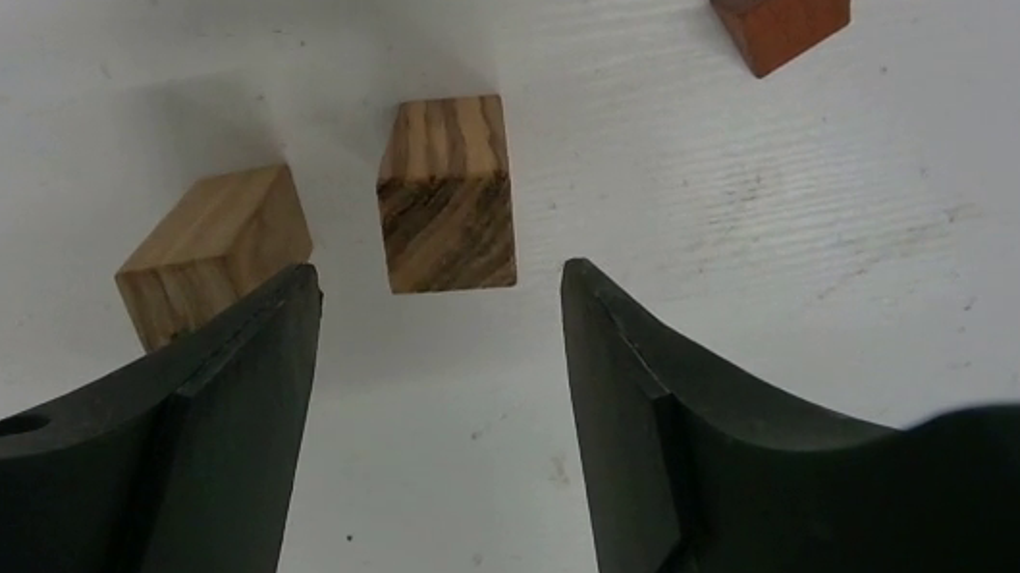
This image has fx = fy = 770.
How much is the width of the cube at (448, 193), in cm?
3.0 centimetres
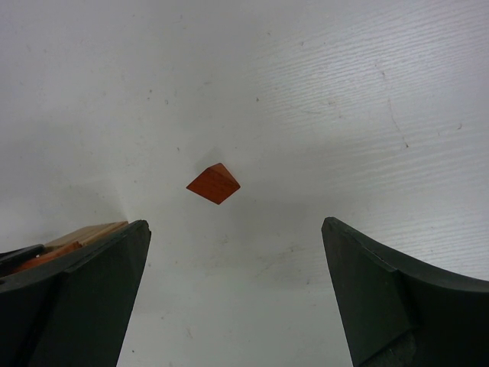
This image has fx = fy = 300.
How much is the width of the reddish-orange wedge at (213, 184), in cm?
3.3 centimetres
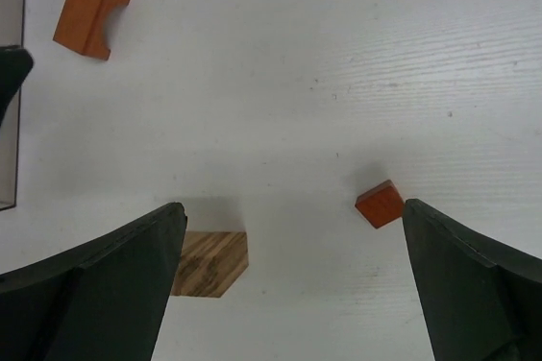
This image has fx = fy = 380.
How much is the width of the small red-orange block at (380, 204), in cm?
3.0 centimetres
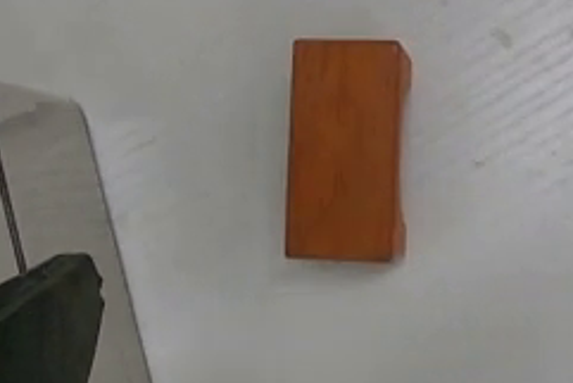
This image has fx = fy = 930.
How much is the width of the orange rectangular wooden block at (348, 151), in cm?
2.9 centimetres
